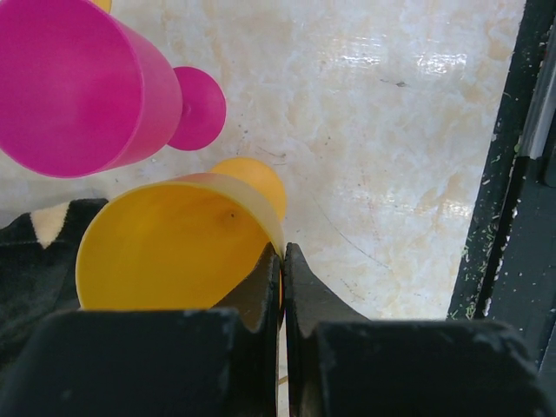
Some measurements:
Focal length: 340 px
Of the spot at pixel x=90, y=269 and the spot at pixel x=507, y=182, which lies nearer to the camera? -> The spot at pixel x=90, y=269.
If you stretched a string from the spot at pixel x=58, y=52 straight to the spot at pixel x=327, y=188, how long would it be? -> 0.221 m.
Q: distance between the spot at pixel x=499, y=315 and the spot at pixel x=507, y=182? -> 0.129 m.
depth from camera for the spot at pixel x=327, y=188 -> 0.316 m.
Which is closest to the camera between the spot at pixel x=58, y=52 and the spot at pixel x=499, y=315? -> The spot at pixel x=58, y=52.
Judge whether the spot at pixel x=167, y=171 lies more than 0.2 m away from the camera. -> Yes.
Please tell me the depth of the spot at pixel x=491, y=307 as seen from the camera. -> 0.324 m.
